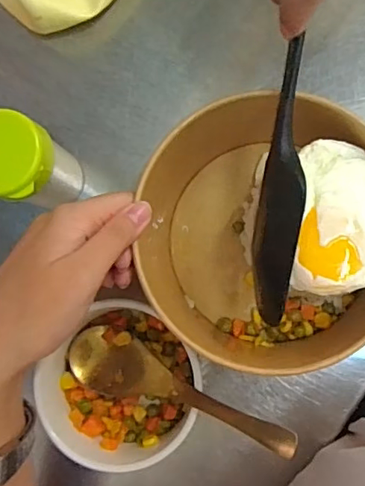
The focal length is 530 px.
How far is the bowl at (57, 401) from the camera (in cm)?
32.6
